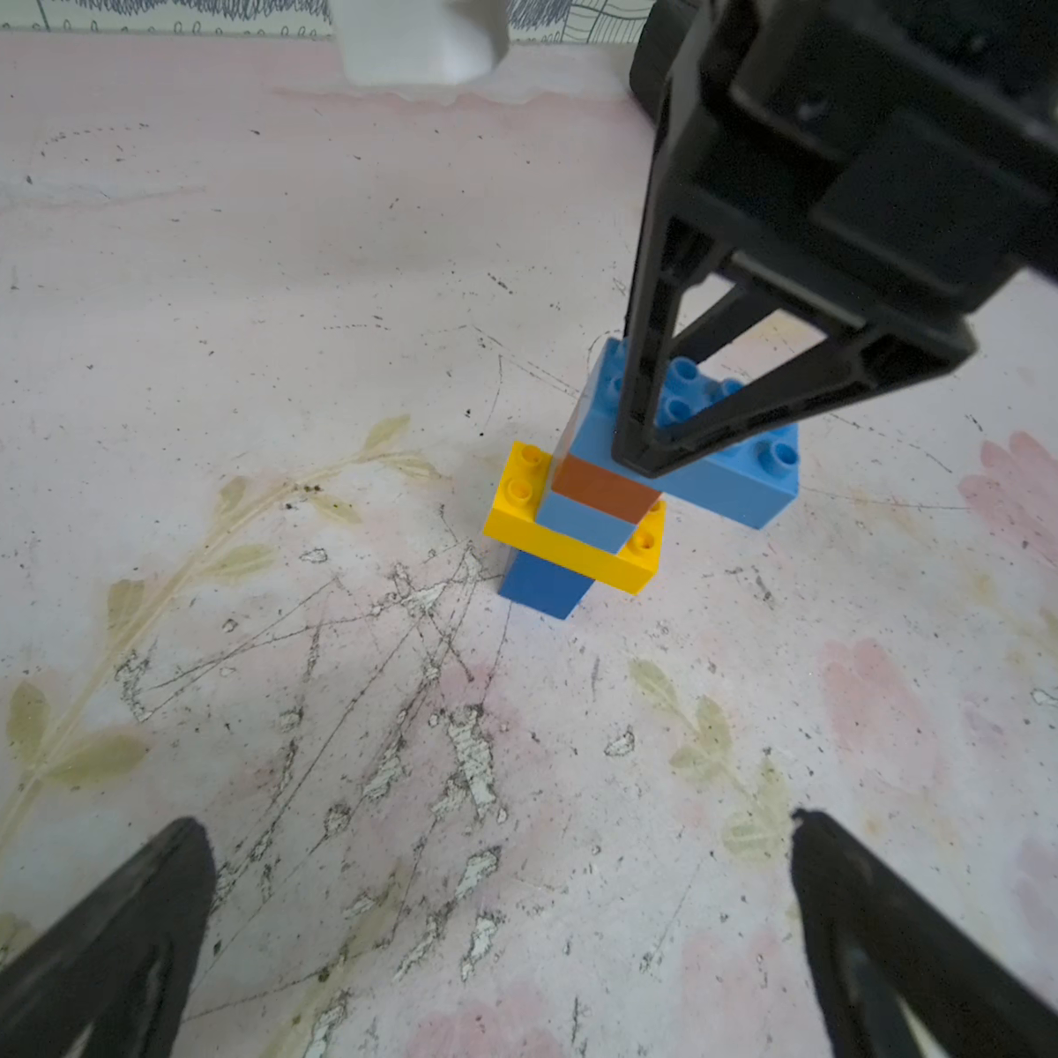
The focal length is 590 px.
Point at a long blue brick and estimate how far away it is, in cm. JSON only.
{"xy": [539, 585], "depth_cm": 24.6}
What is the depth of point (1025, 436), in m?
0.396
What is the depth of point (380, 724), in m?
0.224
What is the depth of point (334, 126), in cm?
39.5
